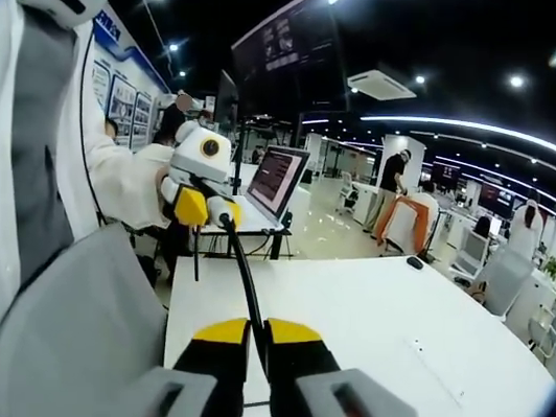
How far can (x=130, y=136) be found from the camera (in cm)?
270.4

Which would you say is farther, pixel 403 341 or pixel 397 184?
pixel 397 184

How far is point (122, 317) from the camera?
0.883 ft

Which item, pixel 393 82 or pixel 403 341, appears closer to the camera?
pixel 403 341

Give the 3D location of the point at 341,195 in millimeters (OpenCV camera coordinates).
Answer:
(1422, -291, 4810)

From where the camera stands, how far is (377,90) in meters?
2.985

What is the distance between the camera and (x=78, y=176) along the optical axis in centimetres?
23.2

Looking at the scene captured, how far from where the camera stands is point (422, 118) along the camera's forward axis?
12.328 feet

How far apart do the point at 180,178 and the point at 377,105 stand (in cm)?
523.3

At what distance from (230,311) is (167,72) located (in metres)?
4.754

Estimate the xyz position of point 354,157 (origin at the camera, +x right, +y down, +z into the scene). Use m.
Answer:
(2.041, -1.364, 5.486)

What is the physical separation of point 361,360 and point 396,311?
261 millimetres

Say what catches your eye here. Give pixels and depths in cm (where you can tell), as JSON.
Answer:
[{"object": "cable", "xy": [245, 273]}, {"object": "gland", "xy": [225, 218], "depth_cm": 18.2}]

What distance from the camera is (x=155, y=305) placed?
0.380 metres

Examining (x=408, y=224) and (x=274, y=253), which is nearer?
(x=274, y=253)

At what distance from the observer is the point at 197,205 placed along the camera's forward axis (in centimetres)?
19.2

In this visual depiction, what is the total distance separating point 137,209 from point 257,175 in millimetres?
640

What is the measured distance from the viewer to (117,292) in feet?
0.912
